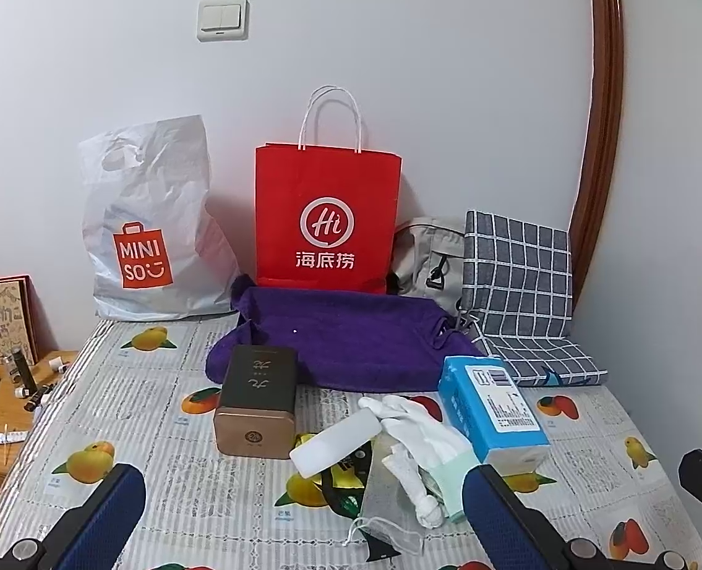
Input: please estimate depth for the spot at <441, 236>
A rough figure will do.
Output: I'd estimate 0.66 m.
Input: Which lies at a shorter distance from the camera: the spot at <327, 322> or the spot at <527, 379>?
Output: The spot at <527, 379> is closer.
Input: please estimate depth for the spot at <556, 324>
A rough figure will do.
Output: Around 0.67 m.
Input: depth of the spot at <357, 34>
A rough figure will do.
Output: 0.59 m.
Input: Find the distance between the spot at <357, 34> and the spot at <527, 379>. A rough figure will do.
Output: roughly 0.65 m
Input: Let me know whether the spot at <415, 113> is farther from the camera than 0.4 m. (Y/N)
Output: Y
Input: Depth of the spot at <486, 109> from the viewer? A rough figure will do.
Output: Depth: 0.68 m.
